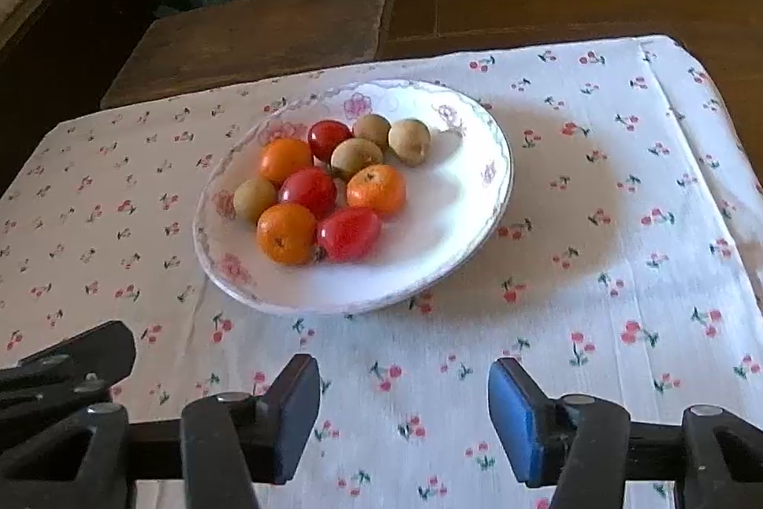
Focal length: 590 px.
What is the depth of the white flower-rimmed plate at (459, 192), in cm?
33.2
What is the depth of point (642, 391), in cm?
25.1
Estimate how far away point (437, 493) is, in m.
0.242
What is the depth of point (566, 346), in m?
0.275
